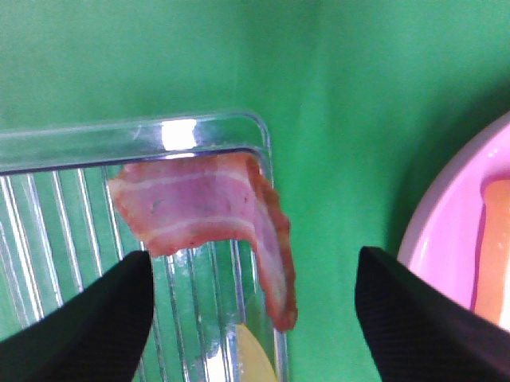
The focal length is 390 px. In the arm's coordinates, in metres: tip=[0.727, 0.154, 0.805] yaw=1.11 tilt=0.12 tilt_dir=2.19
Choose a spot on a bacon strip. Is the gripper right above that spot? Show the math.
Bacon strip: at (179, 203)
Going straight down, the gripper lands at: (243, 209)
Gap right in the picture ≈ -0.029 m
Gap up in the picture ≈ 0.002 m
Picture right, in the arm's axes = (cos(yaw), sin(yaw)) = (cos(1.11), sin(1.11)) = (0.445, 0.896)
Picture up, in the arm's axes = (-sin(yaw), cos(yaw)) = (-0.896, 0.445)
Move = gap right × picture right + gap up × picture up = -0.029 × (0.445, 0.896) + 0.002 × (-0.896, 0.445) = (-0.015, -0.025) m
Goal = tip + move = (0.727, 0.154) + (-0.015, -0.025) = (0.712, 0.129) m
Distance to move = √((-0.015)² + (-0.025)²) = 0.029 m
Lined up (within 0.02 m)? 0.029 ≥ 0.02, so no
